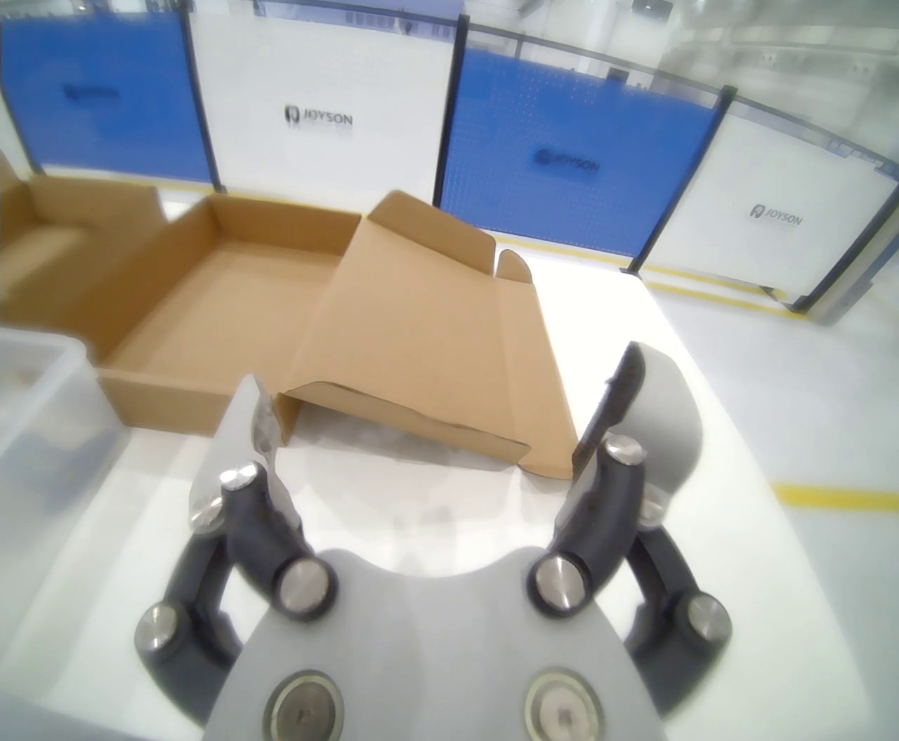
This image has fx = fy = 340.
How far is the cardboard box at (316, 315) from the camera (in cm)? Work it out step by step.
Real span ≈ 48.5 cm
Endpoints: (92, 288), (548, 343)
Span in the image = √((548 - 92)² + (343 - 288)²) = 459 px
Depth = focal length × real span / span in the image = 340 × 48.5 / 459 = 35.9 cm
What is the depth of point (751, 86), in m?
1.69
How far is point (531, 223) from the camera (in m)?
2.32
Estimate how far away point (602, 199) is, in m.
2.17
